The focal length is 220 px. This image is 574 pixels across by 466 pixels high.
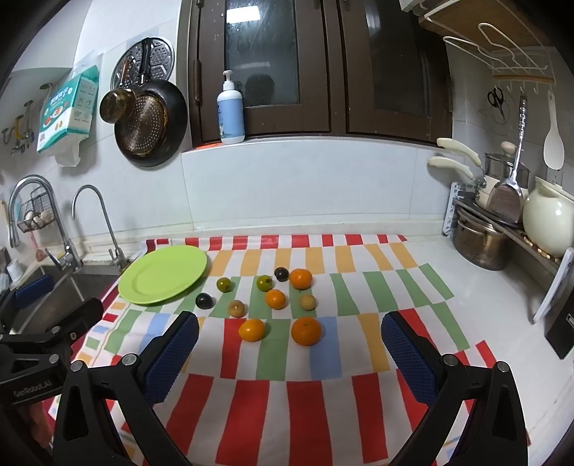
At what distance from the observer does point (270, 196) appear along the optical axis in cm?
51.1

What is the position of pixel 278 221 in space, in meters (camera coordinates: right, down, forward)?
(-0.030, -0.062, 0.539)

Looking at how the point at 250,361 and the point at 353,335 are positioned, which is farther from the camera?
the point at 353,335

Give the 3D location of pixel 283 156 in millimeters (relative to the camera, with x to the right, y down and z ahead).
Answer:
(-14, -202, 466)

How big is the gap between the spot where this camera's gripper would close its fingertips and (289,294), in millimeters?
250

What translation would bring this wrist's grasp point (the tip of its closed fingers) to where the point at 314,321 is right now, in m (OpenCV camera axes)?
(0.031, 0.062, 0.152)

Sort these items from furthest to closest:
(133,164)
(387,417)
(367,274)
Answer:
(133,164) > (367,274) > (387,417)

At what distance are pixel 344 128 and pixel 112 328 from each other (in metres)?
0.673

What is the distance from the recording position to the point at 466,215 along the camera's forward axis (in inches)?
16.01

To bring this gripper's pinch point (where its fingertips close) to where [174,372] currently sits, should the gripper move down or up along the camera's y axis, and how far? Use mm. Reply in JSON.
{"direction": "down", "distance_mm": 18}

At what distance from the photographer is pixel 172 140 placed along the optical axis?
40.7 cm

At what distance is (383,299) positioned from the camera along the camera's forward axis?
1.140 ft

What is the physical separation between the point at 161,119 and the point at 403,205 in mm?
625

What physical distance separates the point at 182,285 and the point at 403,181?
0.559 meters

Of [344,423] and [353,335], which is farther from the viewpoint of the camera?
[353,335]

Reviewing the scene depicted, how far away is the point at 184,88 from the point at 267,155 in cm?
29.4

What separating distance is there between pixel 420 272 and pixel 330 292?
0.660 feet

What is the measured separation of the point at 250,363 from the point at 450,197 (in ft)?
1.995

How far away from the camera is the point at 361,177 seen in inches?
19.36

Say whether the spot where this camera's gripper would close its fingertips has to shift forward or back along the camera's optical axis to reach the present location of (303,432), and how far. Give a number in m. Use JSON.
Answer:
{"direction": "forward", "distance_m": 0.040}

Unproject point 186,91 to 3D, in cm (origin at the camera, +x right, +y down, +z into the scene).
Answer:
(-26.3, -39.2, 41.0)

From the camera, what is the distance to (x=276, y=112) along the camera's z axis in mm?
473

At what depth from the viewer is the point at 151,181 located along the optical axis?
0.475 metres

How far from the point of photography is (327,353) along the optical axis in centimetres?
26.3

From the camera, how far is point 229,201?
51.4 cm

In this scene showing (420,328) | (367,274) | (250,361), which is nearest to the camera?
(250,361)

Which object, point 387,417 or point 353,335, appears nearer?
point 387,417
